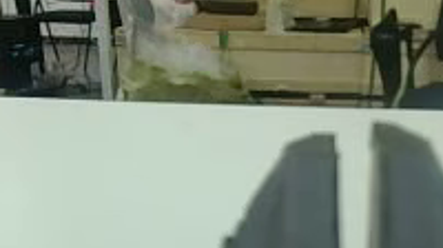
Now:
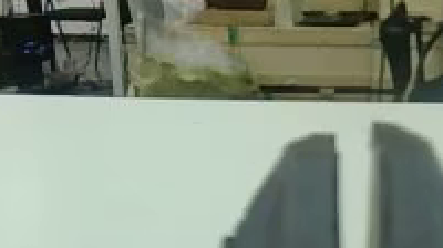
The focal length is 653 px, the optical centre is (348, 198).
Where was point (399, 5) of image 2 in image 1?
[390, 12]
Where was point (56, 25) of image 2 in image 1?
[45, 27]
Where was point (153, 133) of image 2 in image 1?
[142, 137]
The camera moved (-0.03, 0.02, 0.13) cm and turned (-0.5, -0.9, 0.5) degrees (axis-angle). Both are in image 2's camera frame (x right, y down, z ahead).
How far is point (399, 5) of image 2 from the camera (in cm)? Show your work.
Match in image 1: (390, 12)
Lens distortion: small
Corrected for the turn = (390, 12) rotated by (0.5, 0.9, -0.5) degrees = (399, 5)
Disparity in x = 399 - 399 = 0 px, too small to triangulate
Estimated depth ~ 260.3 cm
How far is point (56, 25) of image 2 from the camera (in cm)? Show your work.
Match in image 1: (45, 27)
Lens distortion: small
Corrected for the turn = (45, 27) rotated by (0.5, 0.9, -0.5) degrees = (55, 25)
Disparity in x = 55 - 56 = -1 px, too small to triangulate
Estimated depth ~ 371.2 cm
